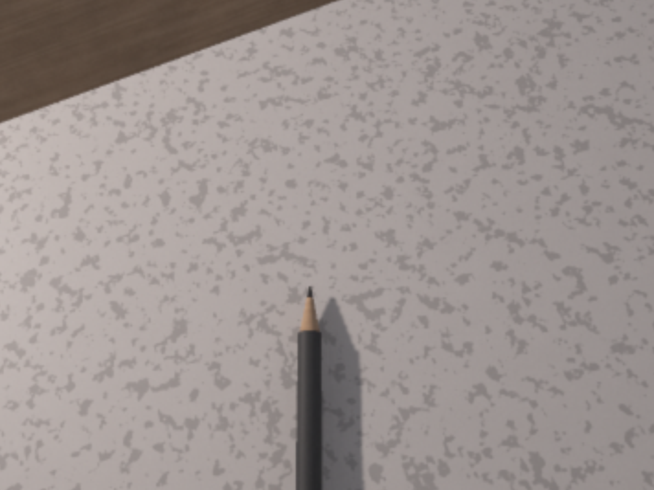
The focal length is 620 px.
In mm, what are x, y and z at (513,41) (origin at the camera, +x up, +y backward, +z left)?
(77, -242, -70)

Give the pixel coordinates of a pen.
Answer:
(309, 445)

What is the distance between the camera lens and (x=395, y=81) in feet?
0.773

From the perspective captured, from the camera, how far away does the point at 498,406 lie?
0.183 meters

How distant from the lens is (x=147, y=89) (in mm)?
238

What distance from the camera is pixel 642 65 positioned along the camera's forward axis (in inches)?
9.24

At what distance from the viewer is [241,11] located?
68.7 centimetres

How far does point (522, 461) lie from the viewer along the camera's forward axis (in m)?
0.176

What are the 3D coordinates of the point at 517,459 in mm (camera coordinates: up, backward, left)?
(-59, -176, -52)

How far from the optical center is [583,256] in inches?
7.98

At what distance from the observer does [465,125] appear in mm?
226
